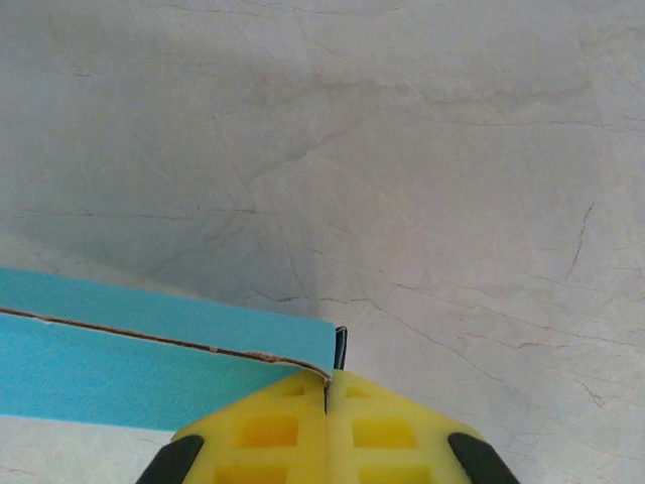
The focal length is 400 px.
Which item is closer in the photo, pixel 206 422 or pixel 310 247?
pixel 206 422

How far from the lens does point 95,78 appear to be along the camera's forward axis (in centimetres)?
22.7

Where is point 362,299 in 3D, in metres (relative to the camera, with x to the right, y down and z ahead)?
(0.025, 0.032, 0.227)

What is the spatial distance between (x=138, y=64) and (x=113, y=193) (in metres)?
0.076

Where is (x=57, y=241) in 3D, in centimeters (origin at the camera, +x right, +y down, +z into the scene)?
(-15.3, -0.1, 23.1)

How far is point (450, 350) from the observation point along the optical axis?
22.7 centimetres

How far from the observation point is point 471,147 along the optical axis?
22.3 centimetres

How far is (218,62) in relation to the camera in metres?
0.225

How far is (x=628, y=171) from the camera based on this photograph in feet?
0.724

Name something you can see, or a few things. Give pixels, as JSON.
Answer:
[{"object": "box", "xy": [121, 373]}]

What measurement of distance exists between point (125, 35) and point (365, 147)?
0.499 feet

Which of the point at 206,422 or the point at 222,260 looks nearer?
the point at 206,422

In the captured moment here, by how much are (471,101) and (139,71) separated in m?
0.190

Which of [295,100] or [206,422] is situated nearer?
[206,422]

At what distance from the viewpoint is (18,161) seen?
0.230 meters

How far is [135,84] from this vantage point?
0.743 feet

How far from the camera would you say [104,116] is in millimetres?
228

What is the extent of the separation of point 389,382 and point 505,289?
0.279ft
